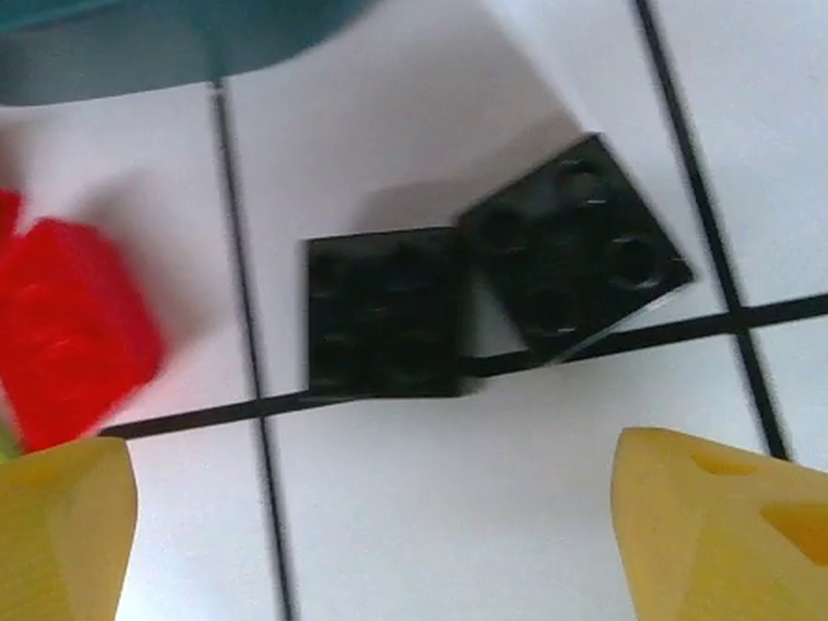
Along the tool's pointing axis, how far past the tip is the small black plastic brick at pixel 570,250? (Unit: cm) Approximately 4.2 cm.
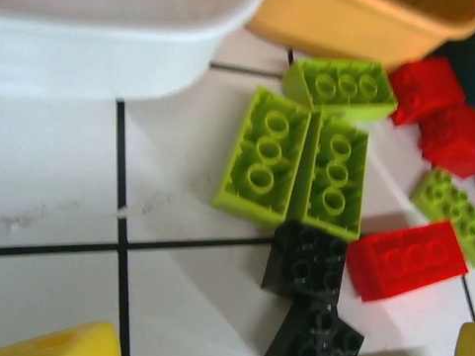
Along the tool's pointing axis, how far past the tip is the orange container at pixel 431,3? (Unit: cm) Approximately 23.8 cm.
